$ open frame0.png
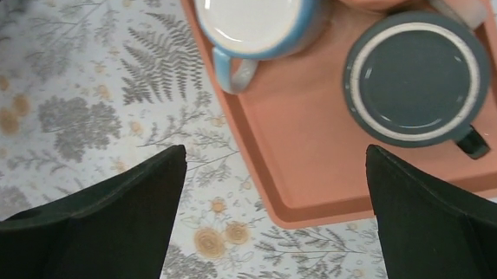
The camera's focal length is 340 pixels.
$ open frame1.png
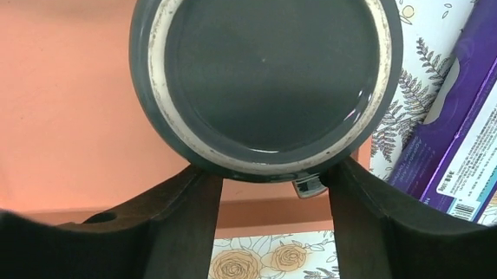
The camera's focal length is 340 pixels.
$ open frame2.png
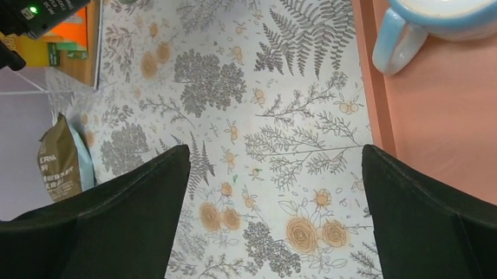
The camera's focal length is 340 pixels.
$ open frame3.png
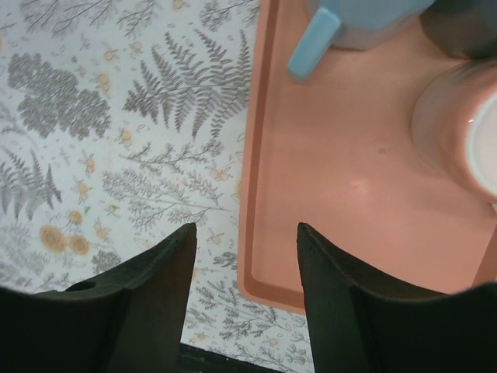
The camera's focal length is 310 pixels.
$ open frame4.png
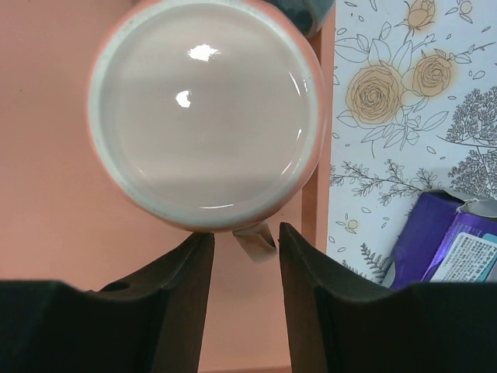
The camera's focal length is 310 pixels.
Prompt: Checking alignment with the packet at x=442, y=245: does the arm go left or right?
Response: right

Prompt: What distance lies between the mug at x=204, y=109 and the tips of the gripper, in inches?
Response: ~3 inches

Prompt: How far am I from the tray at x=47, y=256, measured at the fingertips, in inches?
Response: ~6 inches

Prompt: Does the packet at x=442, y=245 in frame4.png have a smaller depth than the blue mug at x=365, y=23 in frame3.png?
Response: no

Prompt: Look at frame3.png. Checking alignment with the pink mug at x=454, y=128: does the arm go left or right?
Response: right

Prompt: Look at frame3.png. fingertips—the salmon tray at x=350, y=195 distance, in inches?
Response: ~6 inches

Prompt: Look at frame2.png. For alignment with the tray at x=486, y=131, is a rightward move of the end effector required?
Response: yes

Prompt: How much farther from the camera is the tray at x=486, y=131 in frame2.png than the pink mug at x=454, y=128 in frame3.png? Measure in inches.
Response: 3 inches

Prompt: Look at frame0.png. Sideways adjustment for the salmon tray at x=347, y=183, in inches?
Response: right 3 inches

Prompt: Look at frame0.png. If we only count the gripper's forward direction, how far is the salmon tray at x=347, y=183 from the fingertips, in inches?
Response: ~3 inches

